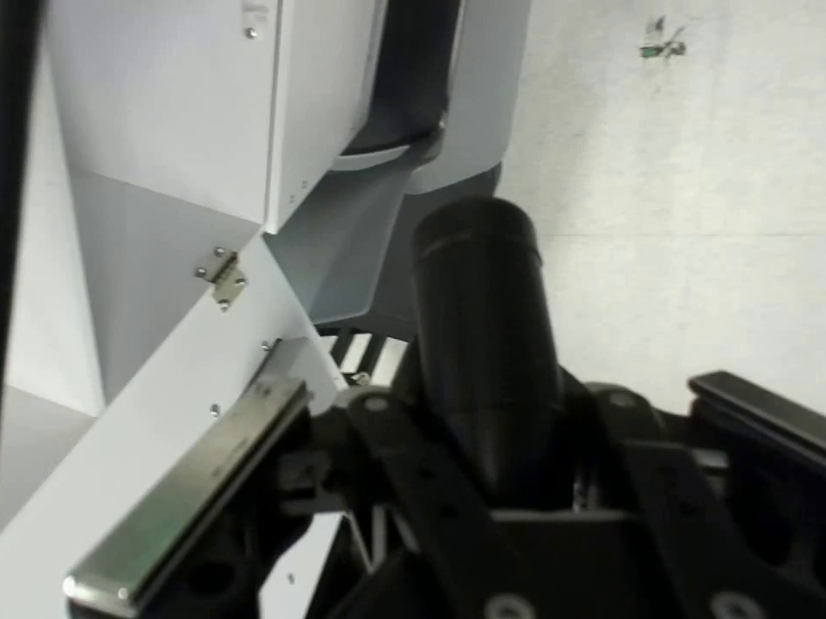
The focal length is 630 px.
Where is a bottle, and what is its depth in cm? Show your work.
Position in the image: (477, 258)
Opposite edges: (420, 366), (554, 343)
Span in the image = √((554 − 420)² + (366 − 343)²) = 136 px
True span ≈ 3.0 cm
Depth = focal length × true span ÷ span in the image = 630 × 3.0 ÷ 136 = 13.9 cm
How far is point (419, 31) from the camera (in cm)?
72.8
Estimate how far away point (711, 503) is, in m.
0.088
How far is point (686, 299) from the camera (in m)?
1.374
